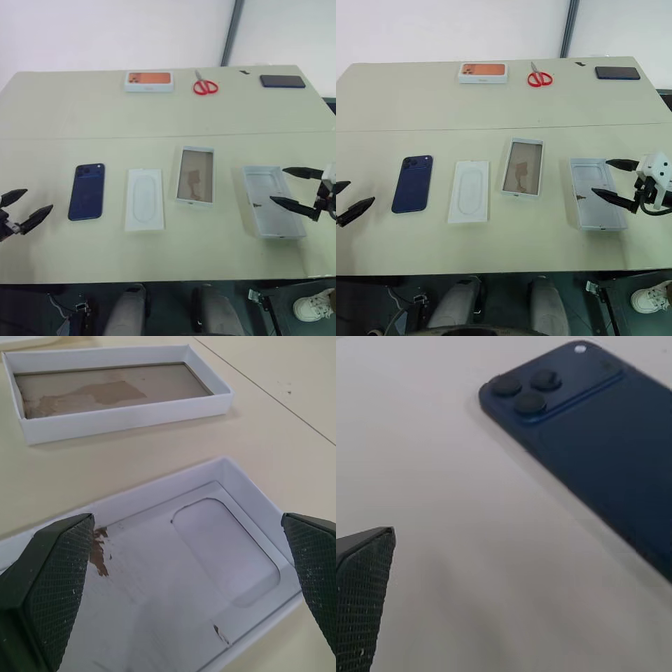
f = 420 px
Which has the lower depth value, the point at <594, 364> or the point at <351, 588>?
A. the point at <351, 588>
B. the point at <594, 364>
=> A
How far is the point at <524, 393> to the point at <472, 426>?
A. 5.0cm
B. 3.2cm
=> B
Farther one, the point at <340, 622> or the point at <617, 567>?
A. the point at <340, 622>
B. the point at <617, 567>
=> B
Estimate how far from the lens the point at <524, 393> is.
A. 39.4cm
B. 10.5cm
C. 5.5cm
D. 20.4cm
=> D
